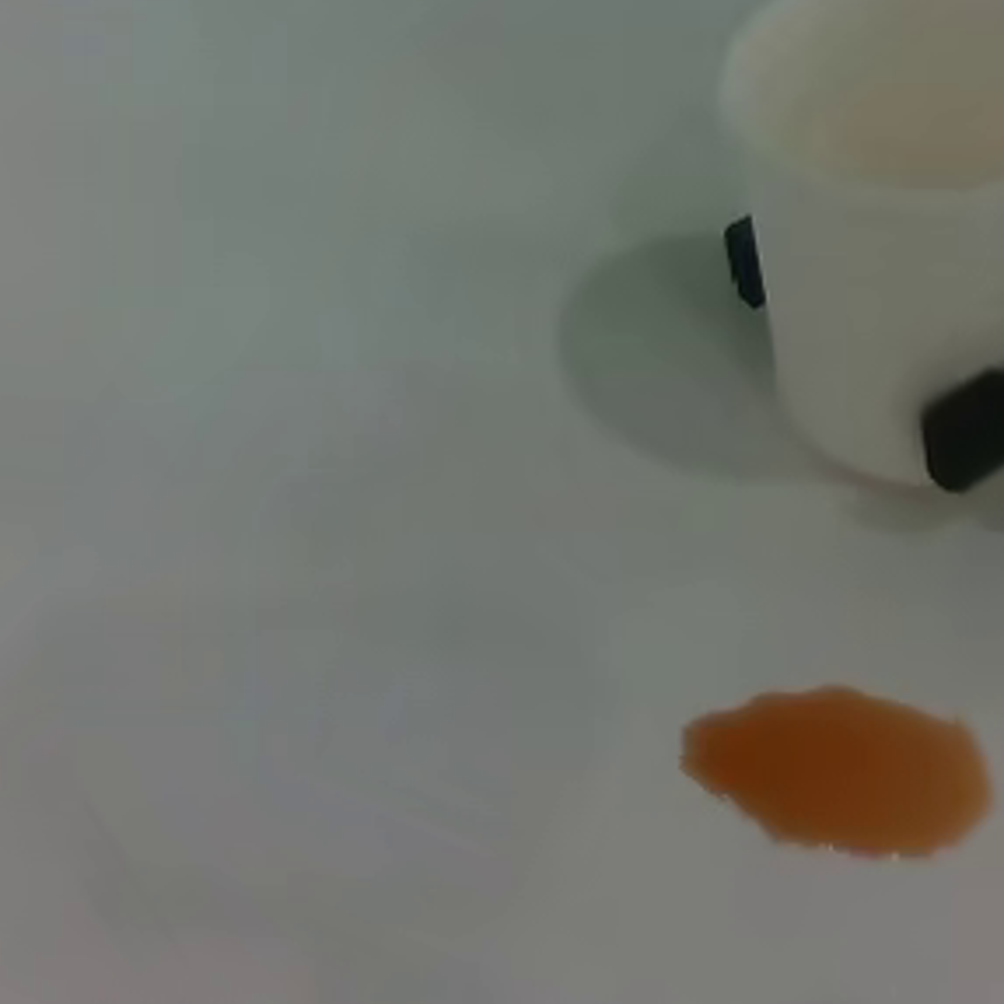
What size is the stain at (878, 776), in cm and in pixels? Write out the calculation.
Real size ≈ 5.4 cm
Edges: (682, 742), (992, 796)
Size in the image = sqrt((992 - 682)^2 + (796 - 742)^2) = 315 px
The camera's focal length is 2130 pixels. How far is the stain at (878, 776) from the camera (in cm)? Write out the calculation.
Distance = focal length * real size / size in the image = 2130 * 5.4 / 315 = 36.5 cm
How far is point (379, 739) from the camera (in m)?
0.36
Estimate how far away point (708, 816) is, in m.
0.36
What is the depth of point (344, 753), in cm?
35.9
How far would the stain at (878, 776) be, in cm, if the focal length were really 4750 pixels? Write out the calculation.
Distance = focal length * real size / size in the image = 4750 * 5.4 / 315 = 81.4 cm
